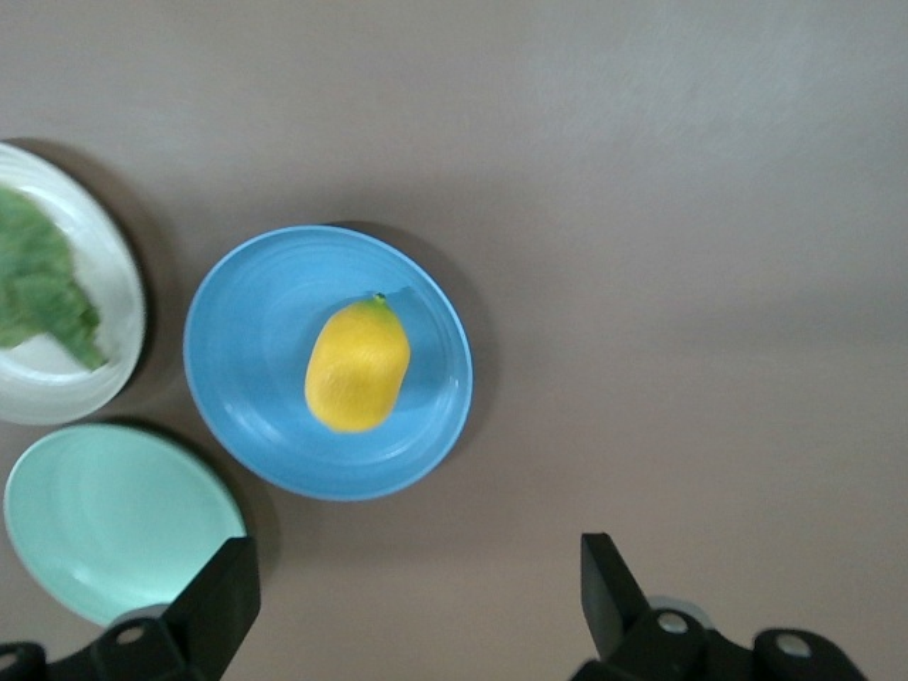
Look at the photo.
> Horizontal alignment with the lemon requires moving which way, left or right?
My answer: left.
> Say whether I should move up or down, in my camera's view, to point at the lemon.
It has to go up to point at the lemon.
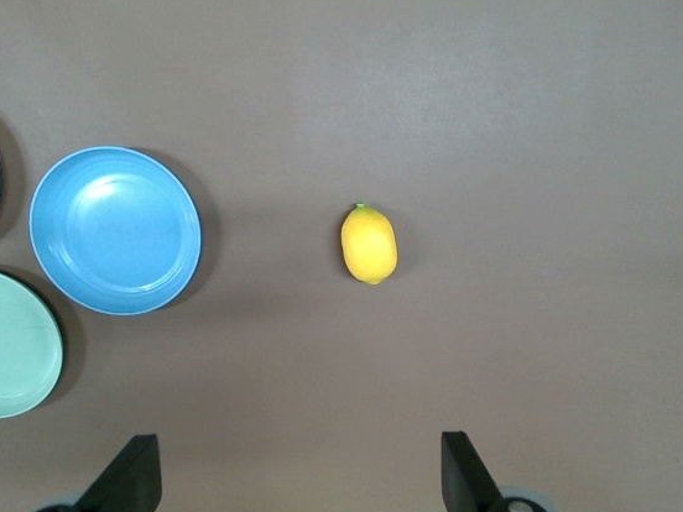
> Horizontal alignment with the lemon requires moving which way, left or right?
My answer: right.
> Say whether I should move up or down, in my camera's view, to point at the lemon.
It has to go up to point at the lemon.
